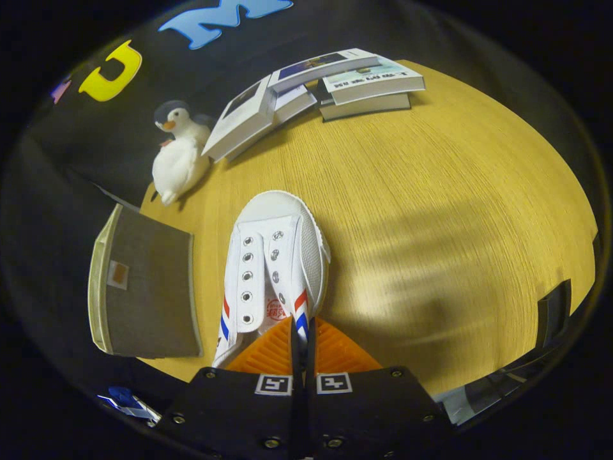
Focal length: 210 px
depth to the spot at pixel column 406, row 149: 23.6 cm
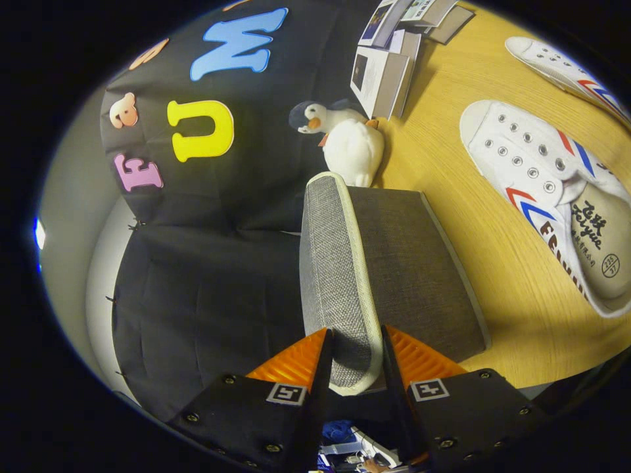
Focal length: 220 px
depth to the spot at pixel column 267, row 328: 81.2 cm
